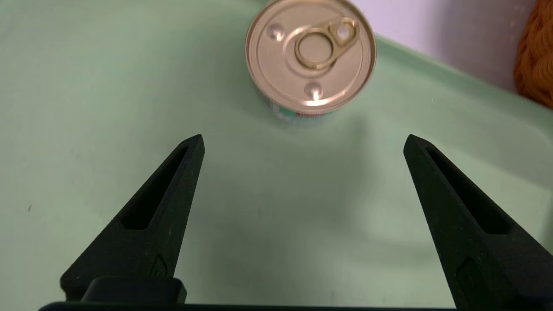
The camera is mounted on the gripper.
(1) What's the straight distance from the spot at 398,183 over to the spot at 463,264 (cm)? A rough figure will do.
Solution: 10
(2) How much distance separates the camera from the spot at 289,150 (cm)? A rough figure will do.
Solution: 17
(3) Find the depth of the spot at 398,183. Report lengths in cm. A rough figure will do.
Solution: 17
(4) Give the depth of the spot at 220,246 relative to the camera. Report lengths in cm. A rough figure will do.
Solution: 16
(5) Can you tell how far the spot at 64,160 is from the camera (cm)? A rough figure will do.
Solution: 17
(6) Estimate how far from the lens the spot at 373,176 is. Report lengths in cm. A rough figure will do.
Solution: 17
